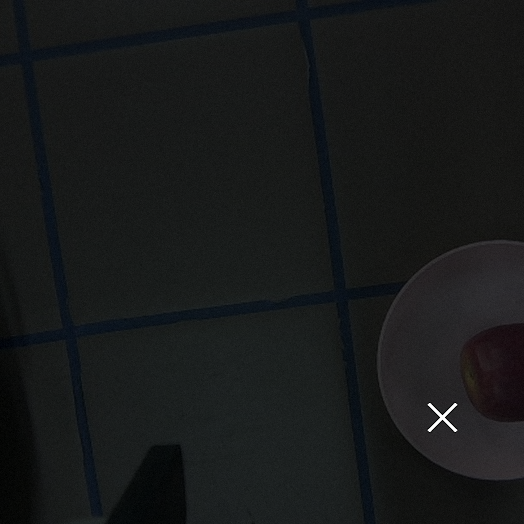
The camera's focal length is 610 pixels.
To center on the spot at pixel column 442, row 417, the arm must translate right.
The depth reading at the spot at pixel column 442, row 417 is 519 millimetres.
